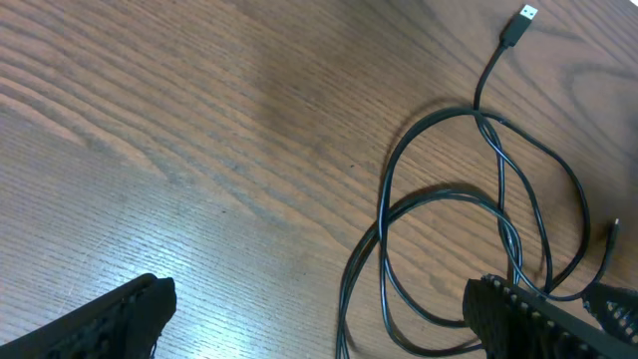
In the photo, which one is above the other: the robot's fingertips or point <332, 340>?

The robot's fingertips appear above point <332, 340> in the photo.

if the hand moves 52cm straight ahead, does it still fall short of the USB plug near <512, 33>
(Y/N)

N

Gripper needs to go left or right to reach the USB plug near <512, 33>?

Relative to the gripper, the USB plug near <512, 33> is on the right.

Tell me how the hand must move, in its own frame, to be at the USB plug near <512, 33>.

The TCP reaches the USB plug near <512, 33> after a tool-frame translation of 17.7cm right, 6.3cm up and 25.5cm forward.

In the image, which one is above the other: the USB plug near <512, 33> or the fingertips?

The USB plug near <512, 33> appears above the fingertips in the image.

